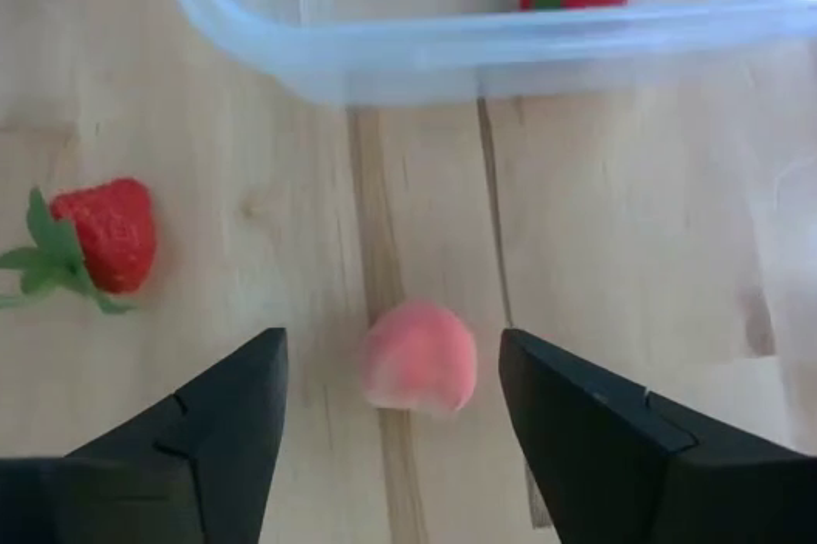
**From the gripper's perspective, how far above or below its aim is the strawberry at (99,240)? [millimeters] A rough figure will do.**
Up: 15 millimeters

**Distance the end effector must still advance to draw even with the strawberry at (99,240)? [millimeters] A rough figure will do.**
33 millimeters

**How far must the arm move sideways so the gripper is aligned with the strawberry at (99,240)? [millimeters] A rough figure will do.**
Left: 81 millimeters

